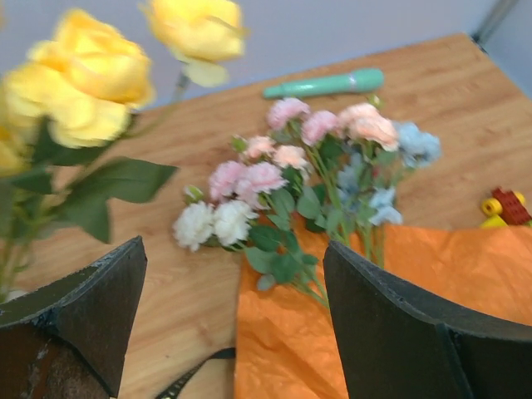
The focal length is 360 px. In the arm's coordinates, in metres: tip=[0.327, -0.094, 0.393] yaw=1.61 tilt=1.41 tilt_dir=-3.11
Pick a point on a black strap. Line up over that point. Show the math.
Black strap: at (227, 353)
Where the gripper would land: (227, 357)
Gap right in the picture: about -0.001 m
Gap up in the picture: about 0.005 m
Picture right, in the arm's axes = (cos(yaw), sin(yaw)) = (cos(1.61), sin(1.61)) = (-0.039, 0.999)
Picture up, in the arm's axes = (-sin(yaw), cos(yaw)) = (-0.999, -0.039)
Move = gap right * picture right + gap up * picture up = -0.001 * (-0.039, 0.999) + 0.005 * (-0.999, -0.039) = (-0.005, -0.001) m
Goal = tip + move = (0.327, -0.094) + (-0.005, -0.001) = (0.322, -0.095) m
Distance to move = sqrt((-0.005)^2 + (-0.001)^2) = 0.005 m
Already lined up (within 0.02 m)? 0.005 < 0.02, so yes
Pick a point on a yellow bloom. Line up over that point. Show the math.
Yellow bloom: at (195, 25)
Where the gripper would land: (227, 357)
Gap right in the picture: about -0.022 m
Gap up in the picture: about 0.110 m
Picture right, in the arm's axes = (cos(yaw), sin(yaw)) = (cos(1.61), sin(1.61)) = (-0.039, 0.999)
Picture up, in the arm's axes = (-sin(yaw), cos(yaw)) = (-0.999, -0.039)
Move = gap right * picture right + gap up * picture up = -0.022 * (-0.039, 0.999) + 0.110 * (-0.999, -0.039) = (-0.109, -0.026) m
Goal = tip + move = (0.327, -0.094) + (-0.109, -0.026) = (0.218, -0.120) m
Distance to move = sqrt((-0.109)^2 + (-0.026)^2) = 0.112 m
Already lined up (within 0.02 m)? 0.112 >= 0.02, so no
